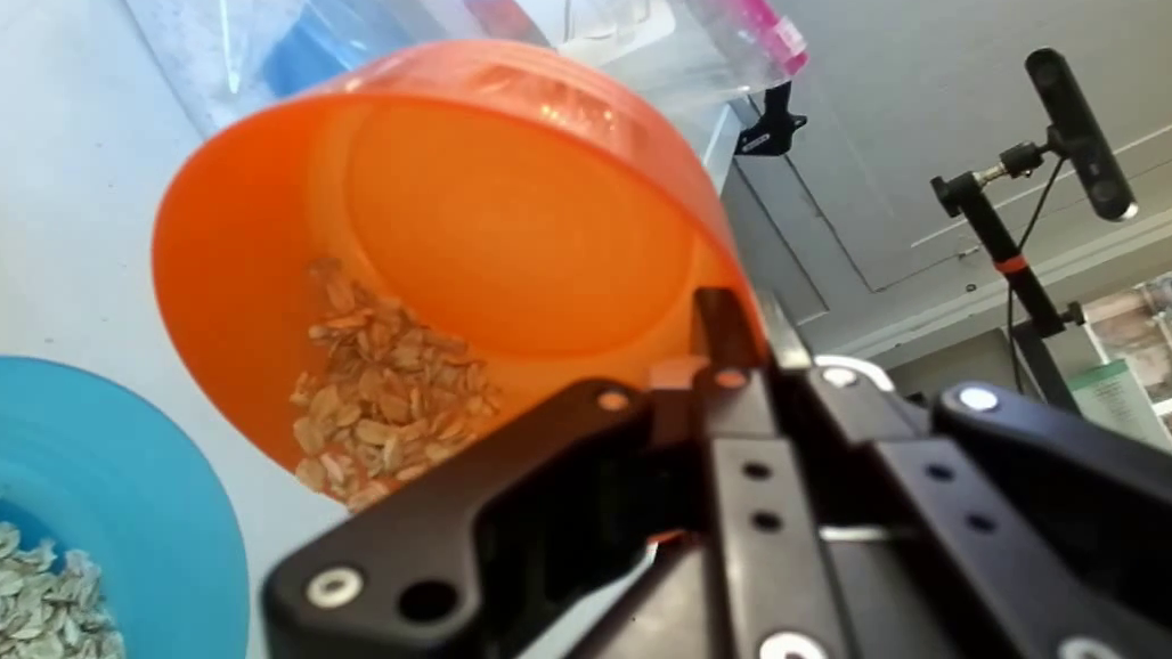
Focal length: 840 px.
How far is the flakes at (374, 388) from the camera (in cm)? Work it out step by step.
True size ≈ 4.6 cm
Opposite edges: (311, 488), (417, 322)
Size in the image = √((417 - 311)² + (488 - 322)²) = 197 px
Distance = focal length × true size / size in the image = 840 × 4.6 / 197 = 19.6 cm
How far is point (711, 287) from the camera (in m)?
0.162
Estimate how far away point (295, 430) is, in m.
0.180
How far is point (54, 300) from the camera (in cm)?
27.0
